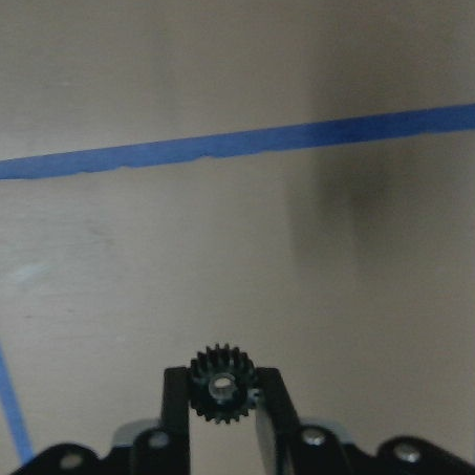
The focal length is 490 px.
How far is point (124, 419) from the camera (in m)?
0.256
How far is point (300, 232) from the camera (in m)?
0.212
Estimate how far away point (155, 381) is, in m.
0.246
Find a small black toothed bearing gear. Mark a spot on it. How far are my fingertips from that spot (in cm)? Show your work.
Where the fingertips would meet: pixel (221, 398), depth ≈ 16.0 cm
Small black toothed bearing gear: pixel (221, 372), depth ≈ 14.4 cm
Ahead = object depth - fingertip depth = 14.4 - 16.0 = -1.6 cm
Right of the fingertips ≈ -0.1 cm
Down from the fingertips ≈ -1.4 cm
Distance = √(ahead² + right² + down²) = √((-1.6)² + (-0.1)² + (-1.4)²) = 2.1 cm
